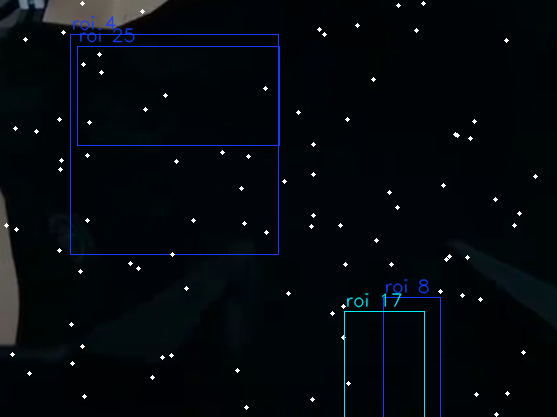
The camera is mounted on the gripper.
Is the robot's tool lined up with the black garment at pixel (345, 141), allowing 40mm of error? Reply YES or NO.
YES
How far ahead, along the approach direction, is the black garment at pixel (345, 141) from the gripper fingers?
159mm
